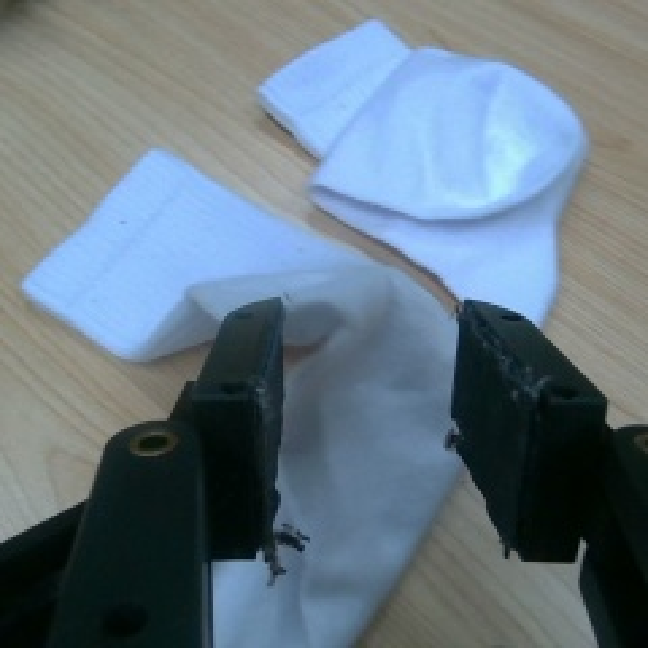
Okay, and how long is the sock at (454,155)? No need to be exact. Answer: 11 centimeters
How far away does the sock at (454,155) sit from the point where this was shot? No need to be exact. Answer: 20 centimeters
